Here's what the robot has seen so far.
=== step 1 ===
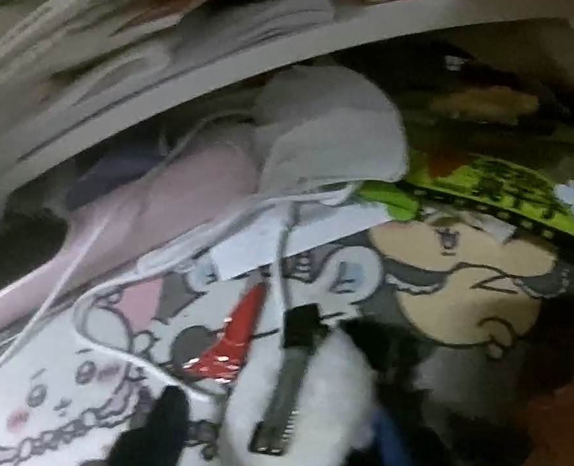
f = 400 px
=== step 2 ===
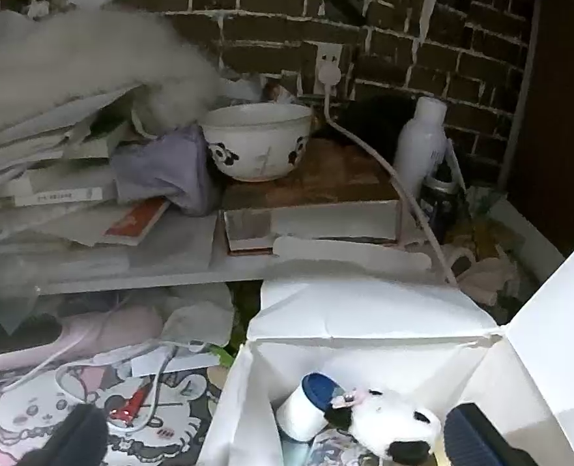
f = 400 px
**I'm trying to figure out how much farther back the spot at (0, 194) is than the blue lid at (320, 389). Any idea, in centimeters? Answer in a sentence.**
Depth-wise, the spot at (0, 194) exceeds the blue lid at (320, 389) by 15.3 centimeters.

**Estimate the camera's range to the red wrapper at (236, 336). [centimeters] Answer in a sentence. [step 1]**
The distance between the lens and the red wrapper at (236, 336) is 15.3 centimeters.

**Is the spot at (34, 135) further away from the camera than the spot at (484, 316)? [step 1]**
yes

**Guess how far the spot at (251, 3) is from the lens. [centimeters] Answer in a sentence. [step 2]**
The distance from the camera to the spot at (251, 3) is 55.3 centimeters.

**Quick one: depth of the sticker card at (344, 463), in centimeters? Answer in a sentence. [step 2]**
The distance between the camera and the sticker card at (344, 463) comes out to 18.4 centimeters.

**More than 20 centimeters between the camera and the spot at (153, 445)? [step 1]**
no

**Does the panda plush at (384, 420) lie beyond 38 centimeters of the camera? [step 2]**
no

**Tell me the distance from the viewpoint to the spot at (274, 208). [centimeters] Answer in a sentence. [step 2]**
The scene depth at the spot at (274, 208) is 35.0 centimeters.

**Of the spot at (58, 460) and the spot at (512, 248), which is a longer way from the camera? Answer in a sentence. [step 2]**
Between the spot at (58, 460) and the spot at (512, 248), the greater distance from the camera belongs to the spot at (512, 248).

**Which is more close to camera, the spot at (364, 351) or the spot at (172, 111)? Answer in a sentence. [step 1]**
The nearer to the camera, of the spot at (364, 351) and the spot at (172, 111), is the spot at (364, 351).

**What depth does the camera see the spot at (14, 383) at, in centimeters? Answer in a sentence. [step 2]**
The depth of the spot at (14, 383) is 30.4 centimeters.

